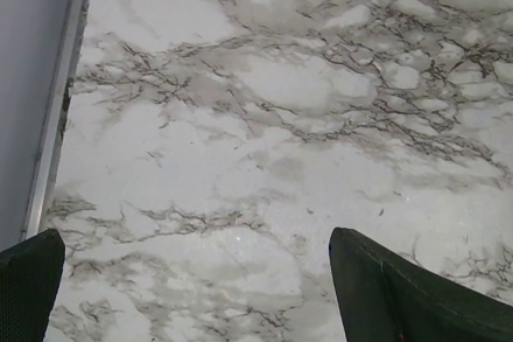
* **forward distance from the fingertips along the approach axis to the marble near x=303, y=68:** 24.6 cm.
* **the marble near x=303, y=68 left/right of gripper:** Right.
